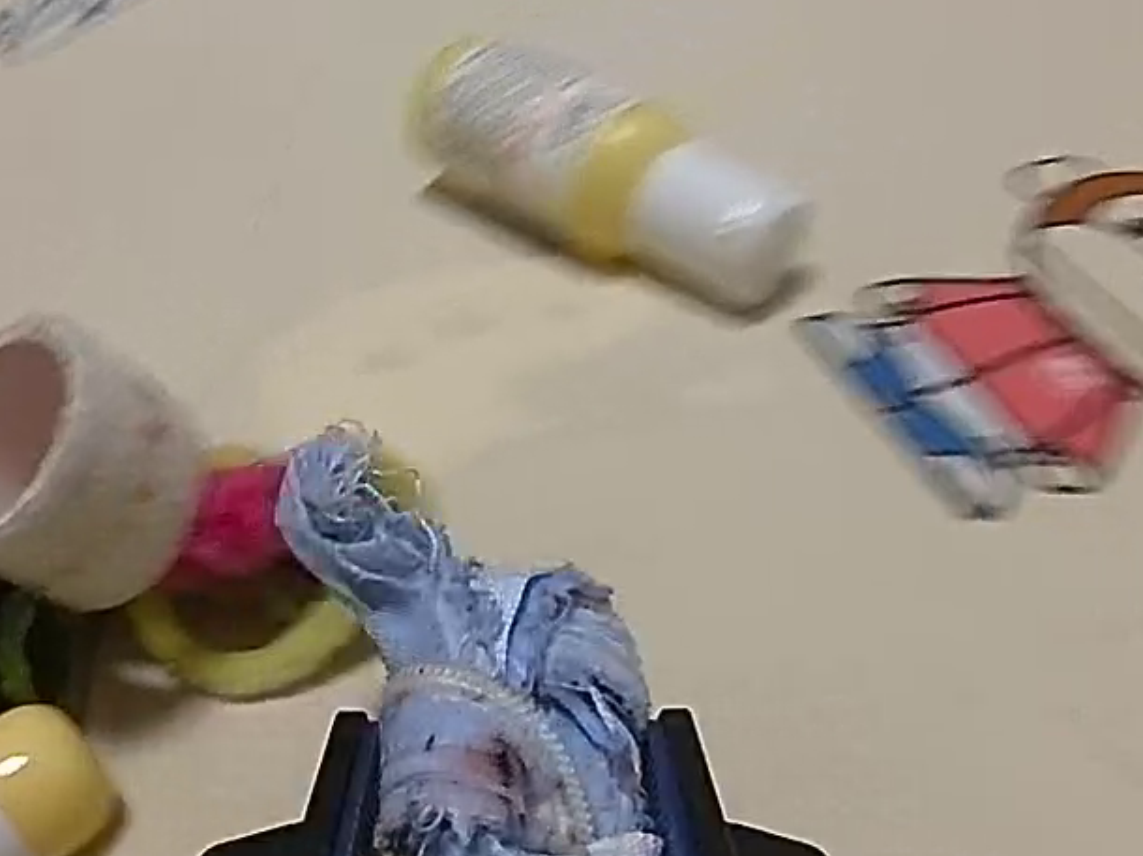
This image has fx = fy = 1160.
What width must the gripper clear to close on the small yellow-white bottle @ (591, 163)? No need to be exact. Say it as you would aloud.
thirty-one millimetres
Find the distance between the small yellow-white bottle @ (591, 163) and the white cylinder @ (17, 796). No need to be exact. Say it as you would aloud.
one hundred forty-three millimetres
Along the viewing direction, how far away is the small yellow-white bottle @ (591, 163)? No need to be exact. Say it as you would aloud.
two hundred four millimetres
